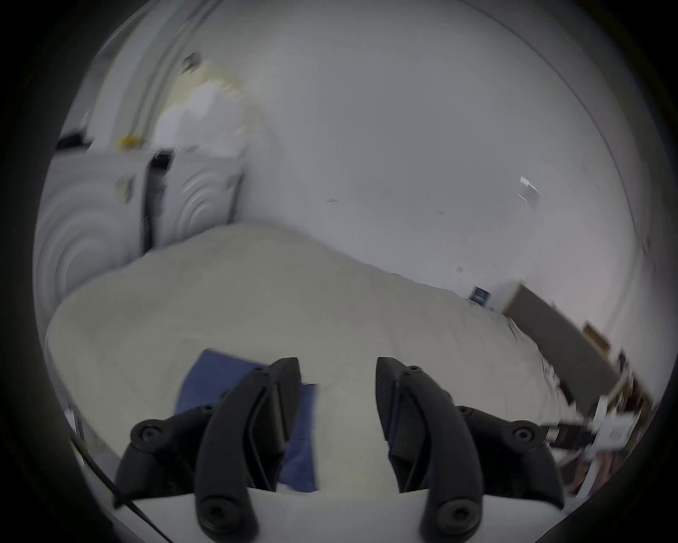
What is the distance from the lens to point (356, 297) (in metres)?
0.743

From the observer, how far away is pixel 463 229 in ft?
3.795

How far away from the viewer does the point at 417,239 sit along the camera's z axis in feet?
3.973

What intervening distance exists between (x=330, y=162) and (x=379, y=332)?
38.87 inches

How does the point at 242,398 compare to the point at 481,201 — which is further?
the point at 481,201

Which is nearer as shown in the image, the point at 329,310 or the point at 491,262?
the point at 329,310

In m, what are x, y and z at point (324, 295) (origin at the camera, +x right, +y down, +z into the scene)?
(-0.050, 0.080, 0.678)

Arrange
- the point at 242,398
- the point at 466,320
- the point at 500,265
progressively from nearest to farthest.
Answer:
the point at 242,398 → the point at 466,320 → the point at 500,265

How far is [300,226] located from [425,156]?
0.897 meters

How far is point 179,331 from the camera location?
32.7cm

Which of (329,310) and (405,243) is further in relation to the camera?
(405,243)

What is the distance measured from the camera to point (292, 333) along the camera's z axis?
0.472 meters

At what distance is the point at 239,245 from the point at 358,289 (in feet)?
1.745

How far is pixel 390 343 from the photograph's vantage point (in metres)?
0.564

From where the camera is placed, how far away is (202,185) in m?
0.747

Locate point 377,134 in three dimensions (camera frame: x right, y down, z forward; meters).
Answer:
(0.224, -0.810, 0.994)

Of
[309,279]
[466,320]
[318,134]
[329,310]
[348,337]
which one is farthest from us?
[318,134]

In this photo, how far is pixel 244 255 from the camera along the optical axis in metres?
0.711

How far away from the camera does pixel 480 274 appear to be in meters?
1.256

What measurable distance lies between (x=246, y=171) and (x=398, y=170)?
0.970 metres

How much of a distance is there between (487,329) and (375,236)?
2.860 feet

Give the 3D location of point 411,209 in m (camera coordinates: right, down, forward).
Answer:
(0.445, -0.385, 1.145)

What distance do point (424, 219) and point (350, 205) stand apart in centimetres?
47.3
